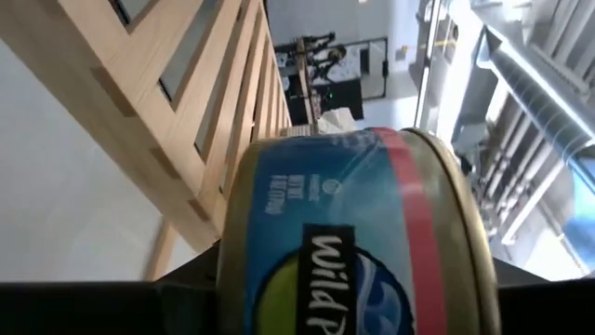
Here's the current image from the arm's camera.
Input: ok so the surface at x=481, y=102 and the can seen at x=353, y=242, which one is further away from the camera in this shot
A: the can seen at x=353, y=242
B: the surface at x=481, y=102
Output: B
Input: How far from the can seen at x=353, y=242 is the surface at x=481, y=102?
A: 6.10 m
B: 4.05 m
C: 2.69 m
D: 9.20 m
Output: C
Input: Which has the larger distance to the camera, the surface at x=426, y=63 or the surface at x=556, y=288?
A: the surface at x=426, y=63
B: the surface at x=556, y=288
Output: A
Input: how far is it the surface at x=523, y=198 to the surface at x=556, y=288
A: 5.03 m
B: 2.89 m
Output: B
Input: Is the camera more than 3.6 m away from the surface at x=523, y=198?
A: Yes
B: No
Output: B
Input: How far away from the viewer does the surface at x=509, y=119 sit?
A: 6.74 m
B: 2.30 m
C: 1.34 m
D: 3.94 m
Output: B
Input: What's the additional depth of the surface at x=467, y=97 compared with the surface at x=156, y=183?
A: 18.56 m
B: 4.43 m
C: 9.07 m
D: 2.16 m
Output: D
